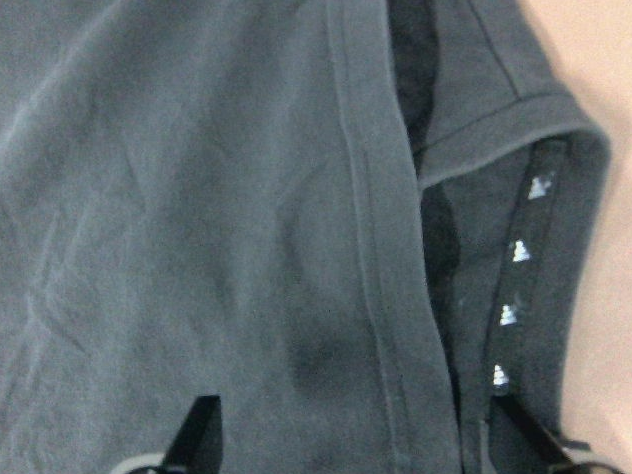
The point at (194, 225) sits 18.9 centimetres from the camera.
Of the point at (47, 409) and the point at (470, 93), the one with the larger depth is the point at (47, 409).
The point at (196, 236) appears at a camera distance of 18.9 centimetres.
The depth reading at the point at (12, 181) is 20.5 centimetres.
